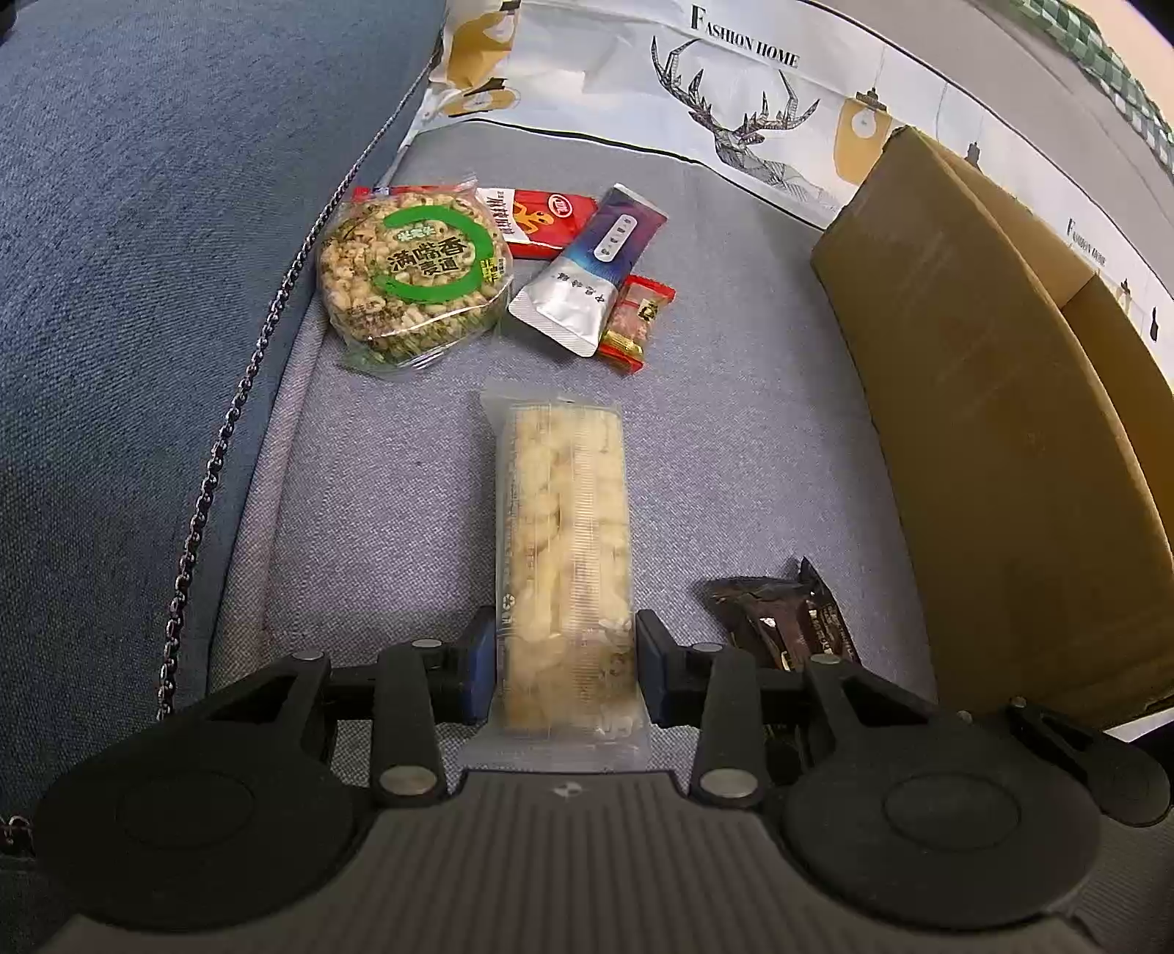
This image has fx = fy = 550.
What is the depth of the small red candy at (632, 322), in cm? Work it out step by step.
Real size ≈ 2.0 cm
Edge pixels: (611, 312), (651, 331)
Size in the image = √((651 − 611)² + (331 − 312)²) = 44 px
Distance from the camera = focal length × real size ÷ size in the image = 550 × 2.0 ÷ 44 = 25.0 cm
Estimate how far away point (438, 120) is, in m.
0.332
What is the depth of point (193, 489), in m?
0.122
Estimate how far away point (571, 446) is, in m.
0.166
